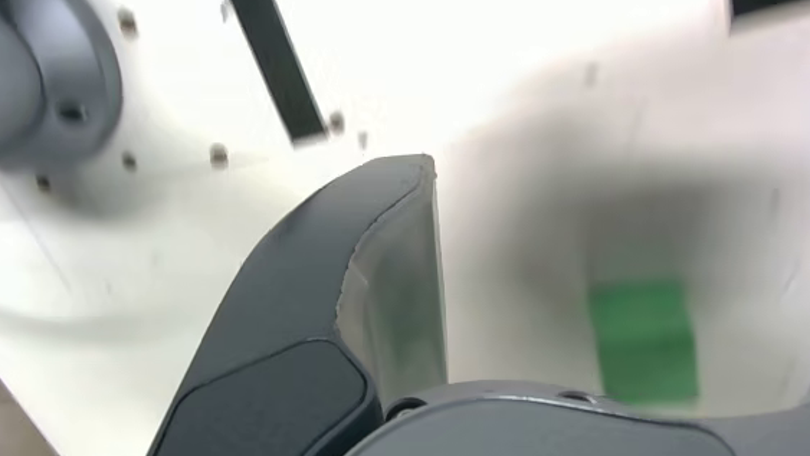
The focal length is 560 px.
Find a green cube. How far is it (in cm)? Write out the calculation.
Pixel: (642, 341)
Endpoints: (638, 281), (650, 404)
Apparent size = √((650 - 638)² + (404 - 281)²) = 124 px
True size ≈ 5.5 cm
Depth = focal length · true size / apparent size = 560 · 5.5 / 124 = 24.8 cm
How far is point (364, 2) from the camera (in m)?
0.228
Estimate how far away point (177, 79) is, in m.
0.258
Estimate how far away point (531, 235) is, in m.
0.261
